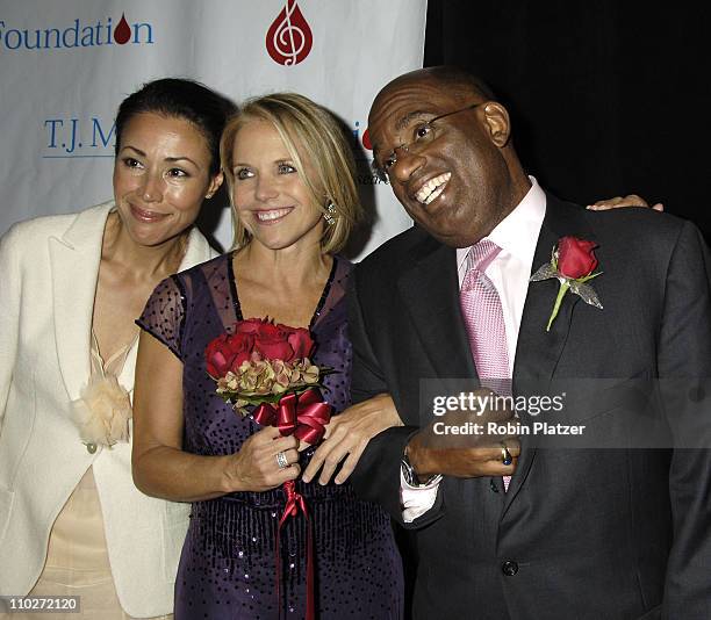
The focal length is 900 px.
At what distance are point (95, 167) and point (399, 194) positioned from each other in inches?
82.1

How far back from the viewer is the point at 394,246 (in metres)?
2.43

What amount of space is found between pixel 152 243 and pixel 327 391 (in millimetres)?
780

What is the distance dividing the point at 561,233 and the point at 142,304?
1.43 m

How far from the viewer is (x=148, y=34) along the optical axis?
3762 mm

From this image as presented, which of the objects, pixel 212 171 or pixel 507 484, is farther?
pixel 212 171

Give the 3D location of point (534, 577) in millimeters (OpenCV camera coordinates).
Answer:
(391, 584, 1966)

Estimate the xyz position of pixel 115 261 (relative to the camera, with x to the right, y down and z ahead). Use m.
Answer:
(-0.79, -0.16, 2.98)

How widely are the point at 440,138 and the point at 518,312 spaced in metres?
0.46

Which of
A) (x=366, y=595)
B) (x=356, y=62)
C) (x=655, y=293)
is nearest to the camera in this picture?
(x=655, y=293)

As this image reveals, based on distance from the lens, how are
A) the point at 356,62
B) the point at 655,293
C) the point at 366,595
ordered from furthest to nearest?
the point at 356,62, the point at 366,595, the point at 655,293

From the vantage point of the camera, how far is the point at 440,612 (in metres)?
2.10

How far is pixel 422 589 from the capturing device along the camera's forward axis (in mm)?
2193

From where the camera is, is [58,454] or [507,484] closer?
[507,484]

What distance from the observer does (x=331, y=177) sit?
262cm

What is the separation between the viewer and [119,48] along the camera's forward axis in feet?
12.5

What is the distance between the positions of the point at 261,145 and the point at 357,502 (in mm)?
1063

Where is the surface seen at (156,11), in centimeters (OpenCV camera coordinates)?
(-83, -124, 375)

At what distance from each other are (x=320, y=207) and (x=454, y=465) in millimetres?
970

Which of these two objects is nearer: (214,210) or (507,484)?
(507,484)

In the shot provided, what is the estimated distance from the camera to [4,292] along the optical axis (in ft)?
9.42

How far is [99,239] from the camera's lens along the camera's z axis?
2.92 metres

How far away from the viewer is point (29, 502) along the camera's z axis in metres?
2.82
